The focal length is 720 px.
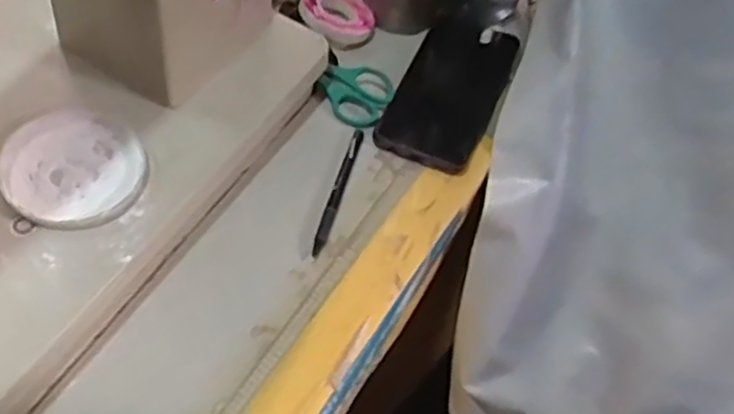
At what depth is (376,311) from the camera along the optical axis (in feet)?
1.618

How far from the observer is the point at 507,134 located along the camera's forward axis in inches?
23.17

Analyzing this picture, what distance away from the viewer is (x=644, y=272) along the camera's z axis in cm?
60.4

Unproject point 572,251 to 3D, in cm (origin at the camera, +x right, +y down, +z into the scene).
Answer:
(16.8, 3.8, 61.8)

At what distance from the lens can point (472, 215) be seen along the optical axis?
600 mm

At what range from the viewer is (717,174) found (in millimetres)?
587

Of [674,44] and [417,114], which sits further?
[417,114]

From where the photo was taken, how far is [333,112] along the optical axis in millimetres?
597

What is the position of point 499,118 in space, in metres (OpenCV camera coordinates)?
(0.104, -0.070, 0.597)

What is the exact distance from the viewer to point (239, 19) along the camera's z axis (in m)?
0.520

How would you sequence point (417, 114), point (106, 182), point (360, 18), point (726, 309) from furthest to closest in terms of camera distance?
point (417, 114), point (360, 18), point (726, 309), point (106, 182)

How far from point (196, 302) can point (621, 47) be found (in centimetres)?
36.6

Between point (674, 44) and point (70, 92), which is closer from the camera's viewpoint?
point (70, 92)

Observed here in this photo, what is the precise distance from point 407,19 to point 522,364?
324 millimetres

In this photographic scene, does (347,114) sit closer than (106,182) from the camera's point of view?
No

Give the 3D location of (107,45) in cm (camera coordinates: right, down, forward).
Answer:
(-17.8, -11.1, 48.1)

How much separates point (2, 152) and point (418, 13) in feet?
1.261

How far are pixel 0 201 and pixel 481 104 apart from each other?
0.502 metres

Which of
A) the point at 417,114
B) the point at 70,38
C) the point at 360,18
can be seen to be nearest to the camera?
the point at 70,38

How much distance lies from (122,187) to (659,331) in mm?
437

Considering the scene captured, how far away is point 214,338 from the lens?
0.460m

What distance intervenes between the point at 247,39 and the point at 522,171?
23.7cm

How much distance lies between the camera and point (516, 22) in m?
0.699
